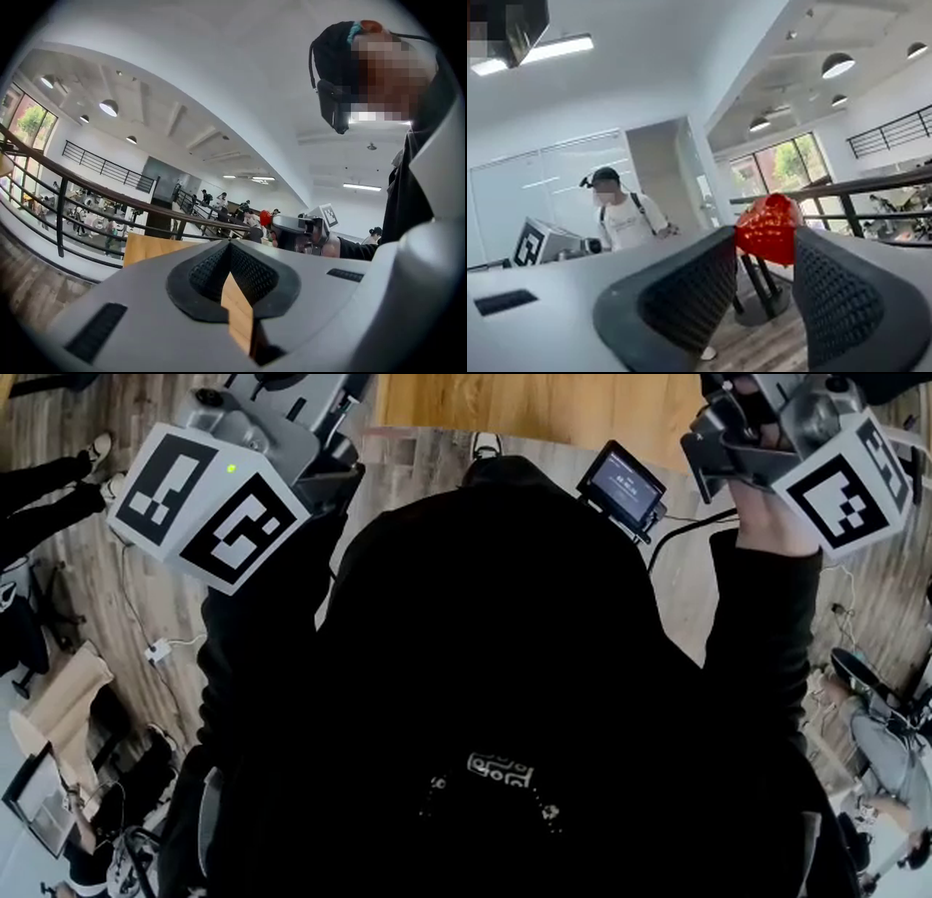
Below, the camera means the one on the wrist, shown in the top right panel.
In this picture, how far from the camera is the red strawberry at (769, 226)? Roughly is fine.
0.11 m
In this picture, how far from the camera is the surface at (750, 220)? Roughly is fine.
0.11 m
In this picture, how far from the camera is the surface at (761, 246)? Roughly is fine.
0.11 m
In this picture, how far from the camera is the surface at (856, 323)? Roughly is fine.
0.07 m
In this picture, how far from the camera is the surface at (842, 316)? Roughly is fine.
0.07 m
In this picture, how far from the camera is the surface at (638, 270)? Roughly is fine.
0.09 m
